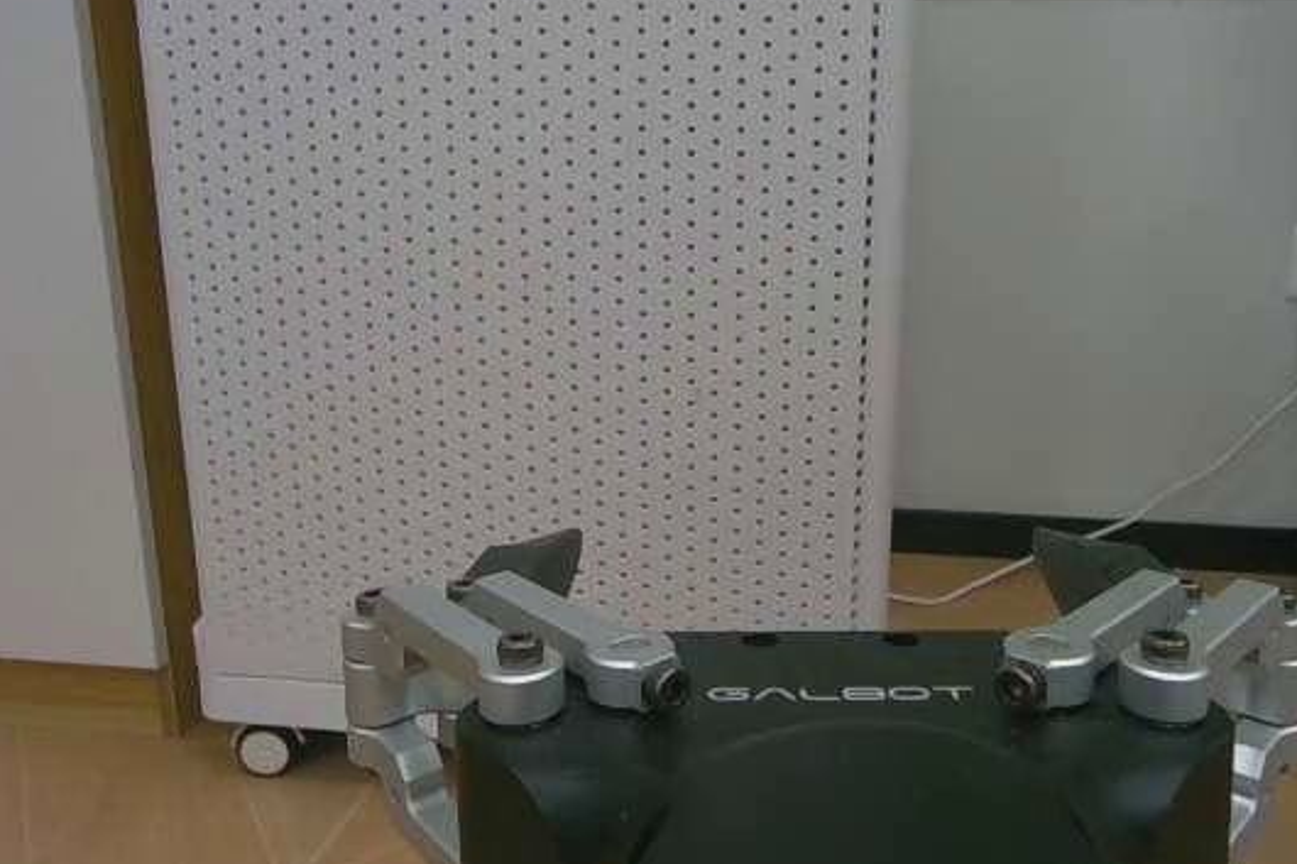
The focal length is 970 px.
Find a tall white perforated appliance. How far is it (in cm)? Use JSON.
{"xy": [524, 18], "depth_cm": 65.0}
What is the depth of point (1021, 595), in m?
1.137
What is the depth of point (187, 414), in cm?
73.9
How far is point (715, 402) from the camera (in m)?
0.690
